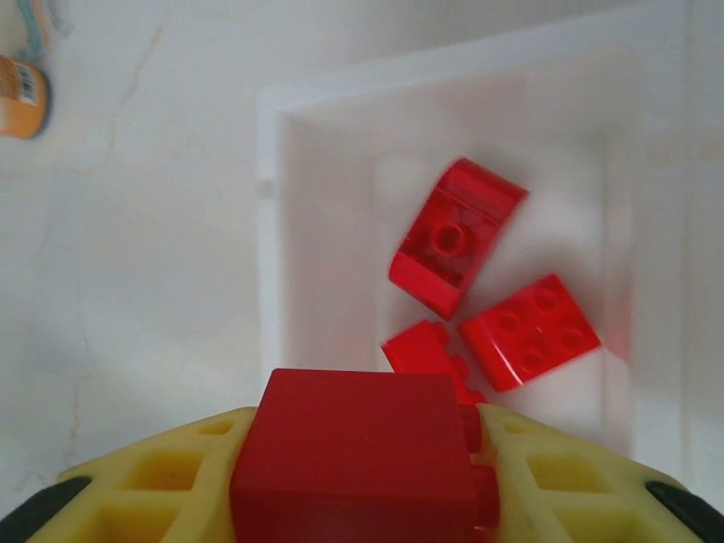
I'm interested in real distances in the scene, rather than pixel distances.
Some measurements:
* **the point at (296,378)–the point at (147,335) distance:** 23.9cm
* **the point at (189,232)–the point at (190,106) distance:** 7.5cm
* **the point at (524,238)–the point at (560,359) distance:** 5.2cm
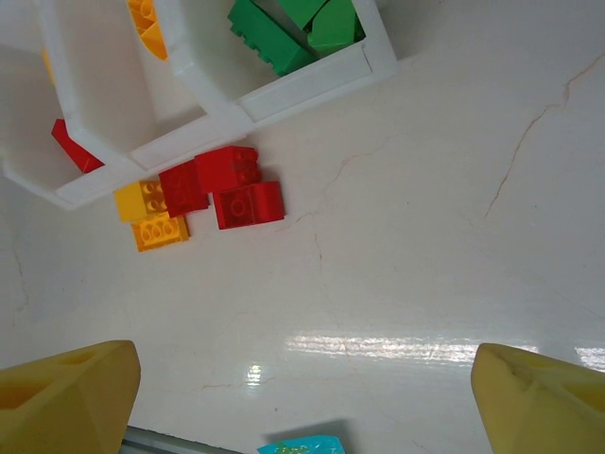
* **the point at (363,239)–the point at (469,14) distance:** 16.0cm
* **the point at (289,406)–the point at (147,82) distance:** 32.8cm
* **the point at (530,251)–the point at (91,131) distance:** 32.9cm
